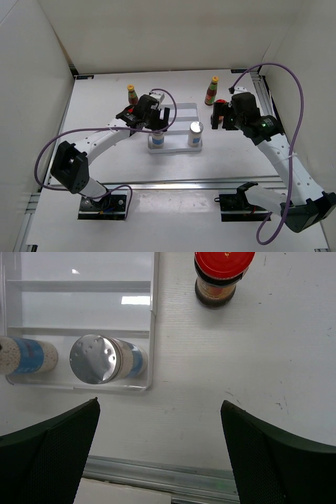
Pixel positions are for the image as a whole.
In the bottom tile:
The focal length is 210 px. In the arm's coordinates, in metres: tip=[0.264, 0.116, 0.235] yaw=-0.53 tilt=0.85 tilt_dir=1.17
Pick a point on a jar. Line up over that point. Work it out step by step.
Jar: pixel (221, 273)
Going straight down, the gripper lands at: (182, 384)
Offset right in the picture ≈ 0.052 m
Offset up in the picture ≈ 0.131 m
Picture right, in the arm's axes = (cos(yaw), sin(yaw)) = (cos(-0.53), sin(-0.53)) = (0.863, -0.506)
Picture up, in the arm's axes = (-sin(yaw), cos(yaw)) = (0.506, 0.863)
Move = offset right * picture right + offset up * picture up = 0.052 * (0.863, -0.506) + 0.131 * (0.506, 0.863) = (0.111, 0.087) m
Target = tip + move = (0.264, 0.116) + (0.111, 0.087) = (0.375, 0.203) m
Distance to move = sqrt(0.111^2 + 0.087^2) = 0.141 m
Lined up before moving (within 0.02 m)? 0.141 >= 0.02, so no
